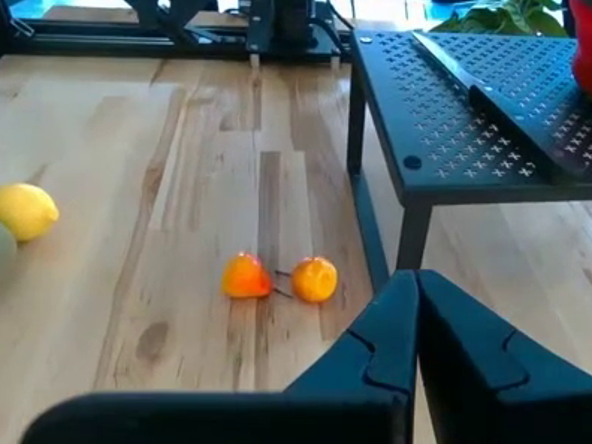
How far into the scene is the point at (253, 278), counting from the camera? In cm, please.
34.9 cm
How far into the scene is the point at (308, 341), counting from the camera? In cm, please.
33.3 cm
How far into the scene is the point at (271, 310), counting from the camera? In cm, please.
35.3 cm
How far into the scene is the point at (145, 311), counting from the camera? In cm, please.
35.5 cm
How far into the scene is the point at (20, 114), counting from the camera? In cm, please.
55.0 cm
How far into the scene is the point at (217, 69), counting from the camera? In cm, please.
64.2 cm
